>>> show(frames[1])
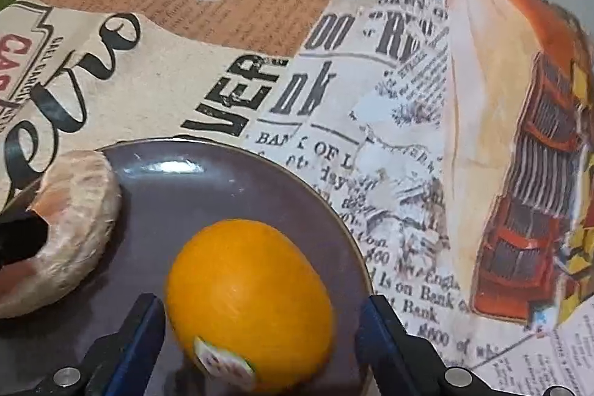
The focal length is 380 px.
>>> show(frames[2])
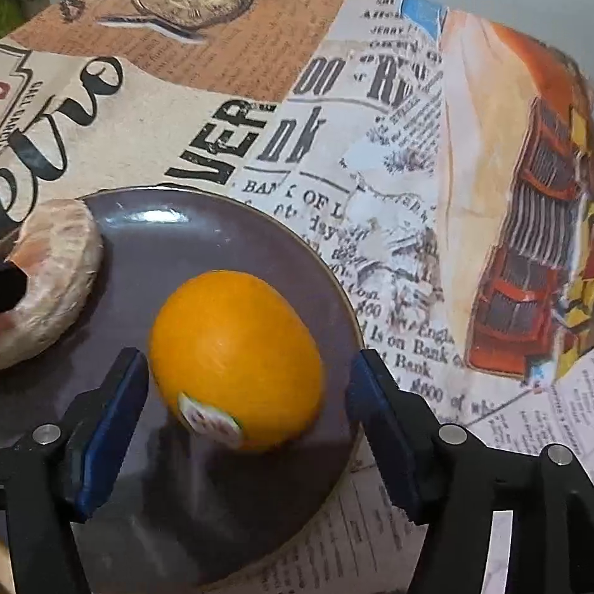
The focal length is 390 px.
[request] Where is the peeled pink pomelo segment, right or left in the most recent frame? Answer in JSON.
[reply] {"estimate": "left"}
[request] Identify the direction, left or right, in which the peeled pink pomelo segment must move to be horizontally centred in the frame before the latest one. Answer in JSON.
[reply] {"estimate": "right"}
